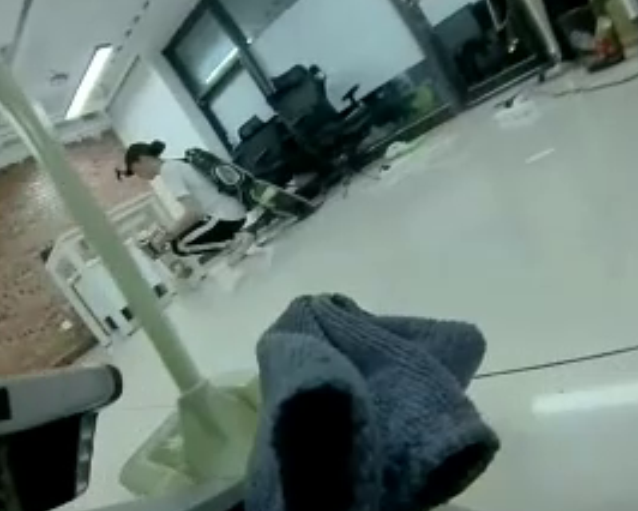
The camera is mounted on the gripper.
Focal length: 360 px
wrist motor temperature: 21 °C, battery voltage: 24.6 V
- 8 centimeters — is the spot @ (137, 301) closer than that to the camera?
- no
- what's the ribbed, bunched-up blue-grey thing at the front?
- a piece of knitted fabric
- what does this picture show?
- a tilted shot of an office-like room with a crumpled knitted cloth and a pale green long-handled item up close, and a person crouching further back.
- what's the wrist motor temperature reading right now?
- the wrist motor temperature is 21 °C.
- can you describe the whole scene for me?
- it's a tilted view of a bright indoor room with a shiny pale floor, a brick wall and glass panels with black office chairs near them. a person in a white top and dark cap is crouching in the background. up close there's a bunched-up blue-grey knitted cloth and a pale green plastic item with a long handle.
- Estimate depth: pixel (147, 113). A rough figure will do.
- 441 centimeters.
